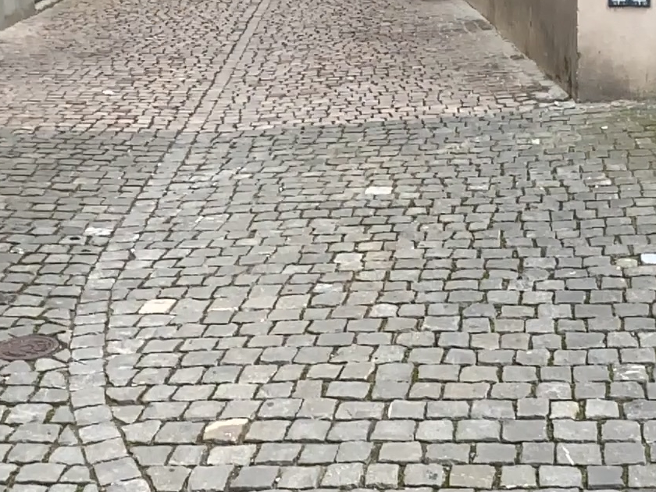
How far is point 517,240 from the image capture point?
451 centimetres

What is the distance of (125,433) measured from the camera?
3.28 meters

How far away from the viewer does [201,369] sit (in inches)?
143

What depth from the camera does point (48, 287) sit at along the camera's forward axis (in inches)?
172

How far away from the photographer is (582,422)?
3.15 m

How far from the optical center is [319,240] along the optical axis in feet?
15.3

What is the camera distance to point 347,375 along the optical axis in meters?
3.52
